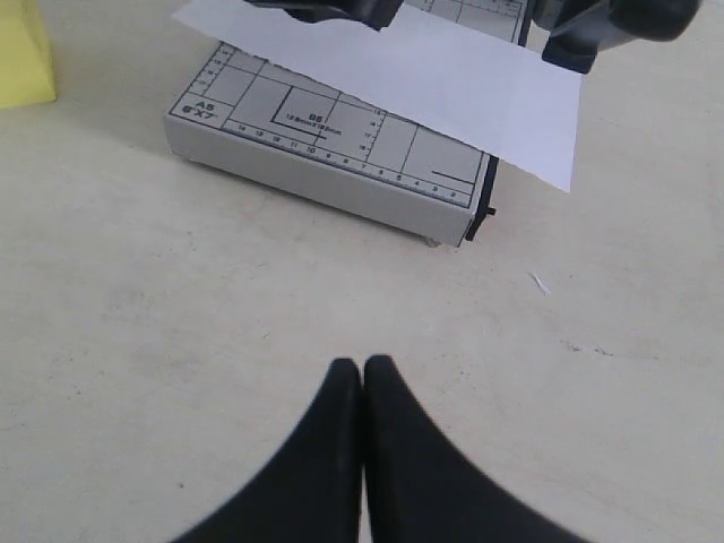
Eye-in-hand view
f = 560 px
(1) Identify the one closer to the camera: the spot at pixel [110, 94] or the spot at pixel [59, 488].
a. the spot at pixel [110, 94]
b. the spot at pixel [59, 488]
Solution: b
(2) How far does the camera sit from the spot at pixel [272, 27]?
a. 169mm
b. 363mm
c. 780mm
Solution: b
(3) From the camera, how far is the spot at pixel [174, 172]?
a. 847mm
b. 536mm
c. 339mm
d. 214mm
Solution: c
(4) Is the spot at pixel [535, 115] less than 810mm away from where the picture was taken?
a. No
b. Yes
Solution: b
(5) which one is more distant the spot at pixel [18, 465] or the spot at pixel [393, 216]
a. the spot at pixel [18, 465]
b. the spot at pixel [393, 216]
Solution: b
